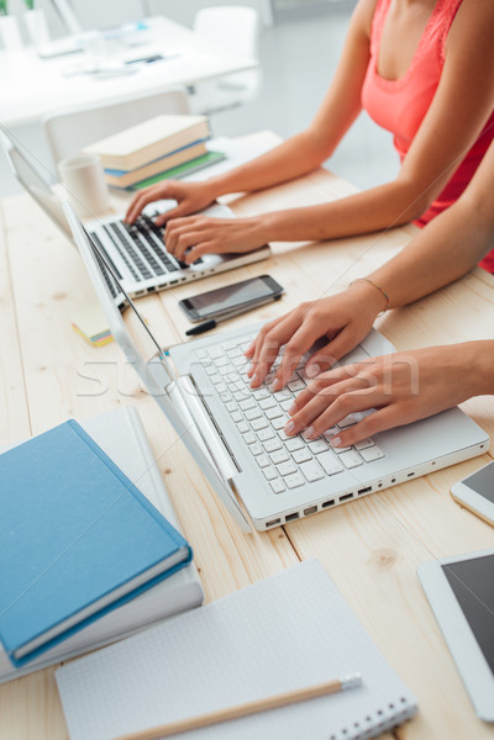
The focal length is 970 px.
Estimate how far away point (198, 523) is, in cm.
97.6
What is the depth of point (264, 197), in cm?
158.3
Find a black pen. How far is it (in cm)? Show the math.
Location: (224, 317)
Endpoints: (185, 334), (280, 296)
Size in the image = √((280 - 185)² + (334 - 296)²) = 102 px
Real size ≈ 13.0 cm
Depth = focal length × real size / size in the image = 970 × 13.0 / 102 = 123.6 cm
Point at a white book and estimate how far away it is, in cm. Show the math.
Location: (148, 141)
Endpoints: (83, 151), (208, 122)
Size in the image = √((208 - 83)² + (151 - 122)²) = 128 px
Real size ≈ 22.2 cm
Depth = focal length × real size / size in the image = 970 × 22.2 / 128 = 168.2 cm
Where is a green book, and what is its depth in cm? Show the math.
Location: (182, 169)
Endpoints: (126, 189), (224, 154)
Size in the image = √((224 - 126)² + (189 - 154)²) = 104 px
Real size ≈ 18.0 cm
Depth = focal length × real size / size in the image = 970 × 18.0 / 104 = 167.9 cm
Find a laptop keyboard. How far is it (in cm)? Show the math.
Location: (273, 418)
Endpoints: (196, 352), (337, 472)
Size in the image = √((337 - 196)² + (472 - 352)²) = 185 px
Real size ≈ 19.6 cm
Depth = focal length × real size / size in the image = 970 × 19.6 / 185 = 102.8 cm
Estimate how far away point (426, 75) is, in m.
1.43
